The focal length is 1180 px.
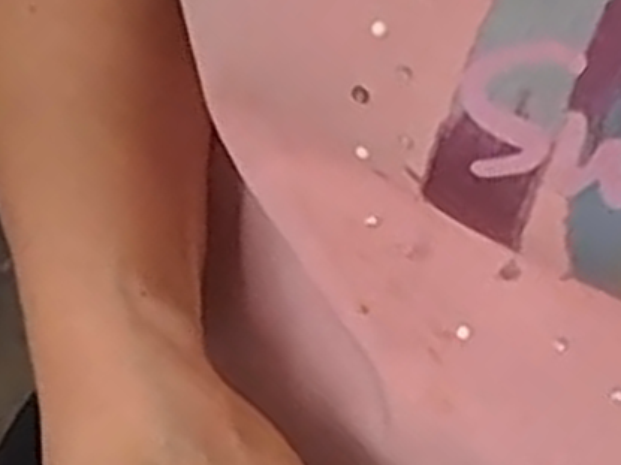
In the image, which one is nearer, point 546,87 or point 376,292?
point 546,87

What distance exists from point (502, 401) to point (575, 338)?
1.9 centimetres

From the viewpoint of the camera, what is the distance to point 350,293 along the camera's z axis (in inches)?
9.95

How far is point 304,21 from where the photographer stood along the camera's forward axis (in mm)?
221

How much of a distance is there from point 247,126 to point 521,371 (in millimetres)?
77

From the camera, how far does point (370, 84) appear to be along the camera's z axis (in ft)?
0.724

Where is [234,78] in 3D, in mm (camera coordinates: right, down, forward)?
(-16, -32, 247)

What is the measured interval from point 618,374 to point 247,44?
9.8cm

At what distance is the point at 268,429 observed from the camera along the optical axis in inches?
9.16

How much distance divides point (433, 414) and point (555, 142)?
0.215ft

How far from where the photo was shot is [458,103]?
0.702 ft

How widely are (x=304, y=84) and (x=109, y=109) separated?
6.1cm

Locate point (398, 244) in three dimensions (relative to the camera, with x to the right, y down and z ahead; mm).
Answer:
(18, 3, 254)

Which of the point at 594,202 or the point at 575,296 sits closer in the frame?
the point at 594,202

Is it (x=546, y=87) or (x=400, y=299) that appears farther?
(x=400, y=299)

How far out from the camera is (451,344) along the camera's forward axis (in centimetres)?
24.9

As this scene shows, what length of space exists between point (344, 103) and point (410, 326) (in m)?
0.052

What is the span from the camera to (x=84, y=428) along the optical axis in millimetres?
225

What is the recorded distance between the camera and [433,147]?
221 mm

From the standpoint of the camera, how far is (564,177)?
0.214 meters

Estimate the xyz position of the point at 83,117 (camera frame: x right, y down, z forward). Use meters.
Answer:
(-0.052, -0.027, 0.270)
